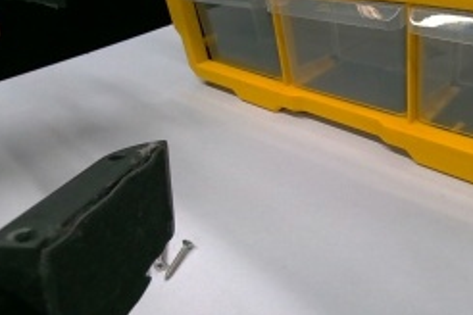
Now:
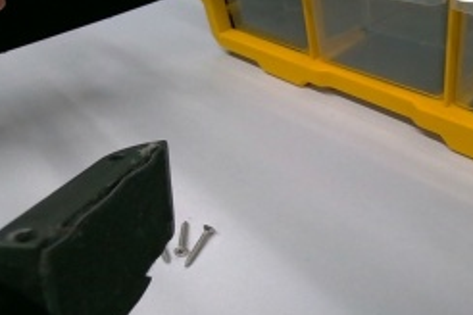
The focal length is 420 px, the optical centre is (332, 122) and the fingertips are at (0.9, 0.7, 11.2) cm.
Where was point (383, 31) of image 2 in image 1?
[352, 59]
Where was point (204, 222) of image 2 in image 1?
[183, 237]
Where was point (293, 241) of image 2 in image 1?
[269, 251]
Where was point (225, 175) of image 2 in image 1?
[204, 194]
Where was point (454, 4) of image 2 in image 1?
[411, 29]
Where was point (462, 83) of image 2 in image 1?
[423, 101]
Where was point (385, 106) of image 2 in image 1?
[354, 126]
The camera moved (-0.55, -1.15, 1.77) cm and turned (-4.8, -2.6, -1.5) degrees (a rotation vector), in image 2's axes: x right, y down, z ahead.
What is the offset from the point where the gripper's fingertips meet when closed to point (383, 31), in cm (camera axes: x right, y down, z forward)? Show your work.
In image 1: (352, 59)
Lens distortion: small
Corrected for the turn = (352, 59) rotated by (4.8, 2.6, 1.5) degrees = (374, 23)
Disparity in x = 374 − 383 = -9 px, too small to triangulate
Depth ≈ 27.6 cm
Right of the camera = (x − centre x) × depth / focal length = (383 − 332) × 27.6 / 420 = 3.4 cm
Down from the camera = (y − centre y) × depth / focal length = (31 − 122) × 27.6 / 420 = -6.0 cm
From the fingertips = (right, down, depth) − fingertips = (3.4, -6.0, 27.6) − (0.9, 0.7, 11.2) = (2.5, -6.7, 16.4) cm
If I closed now, would that point be between the fingertips? no
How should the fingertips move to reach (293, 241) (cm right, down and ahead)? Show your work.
In image 1: (269, 251)
Lens distortion: small
Corrected for the turn = (269, 251) rotated by (4.8, 2.6, 1.5) degrees = (287, 211)
Disparity in y = 211 − 241 = -30 px
Pixels from centre = 211 − 122 = 89 px
Depth = (focal length × move down − pixels from centre × move ahead) / disparity = (420 × (-1.15) − 89 × 1.77) / (-30) = (-483 − 157.53) / (-30) = -640.53 / (-30) = 21.4 cm
Right of the camera = (x − centre x) × depth / focal length = (293 − 332) × 21.4 / 420 = -2.0 cm
Down from the camera = (y − centre y) × depth / focal length = (241 − 122) × 21.4 / 420 = 6.1 cm
From the fingertips = (right, down, depth) − fingertips = (-2.0, 6.1, 21.4) − (0.9, 0.7, 11.2) = (-2.9, 5.4, 10.2) cm
If I closed now, would that point be between the fingertips? no
